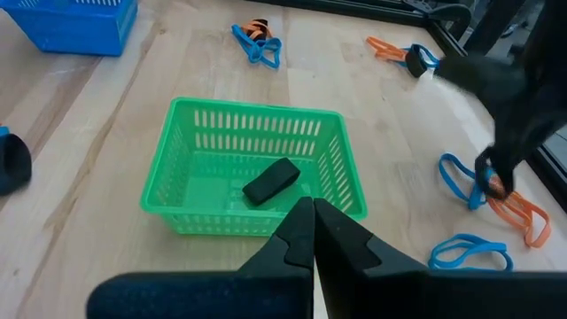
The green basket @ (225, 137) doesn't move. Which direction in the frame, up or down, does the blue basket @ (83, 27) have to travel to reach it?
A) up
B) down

B

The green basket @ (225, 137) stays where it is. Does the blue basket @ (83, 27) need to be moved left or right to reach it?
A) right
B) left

A

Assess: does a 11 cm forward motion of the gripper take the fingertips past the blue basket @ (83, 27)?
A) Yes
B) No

B

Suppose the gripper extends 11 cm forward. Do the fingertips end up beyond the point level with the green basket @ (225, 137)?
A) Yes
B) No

B

